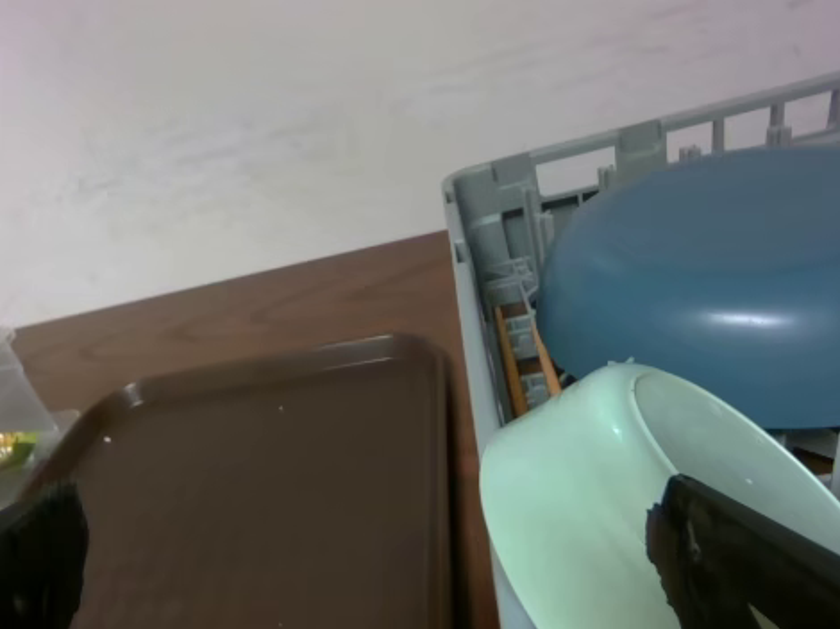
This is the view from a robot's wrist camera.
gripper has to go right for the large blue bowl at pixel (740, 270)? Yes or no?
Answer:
Yes
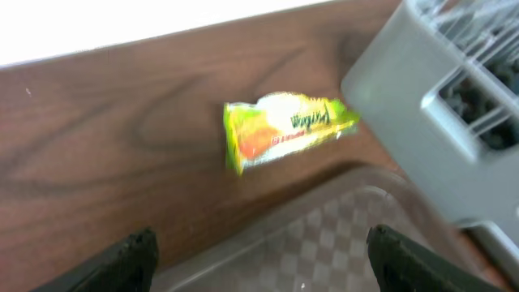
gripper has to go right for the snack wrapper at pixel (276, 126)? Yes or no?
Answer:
Yes
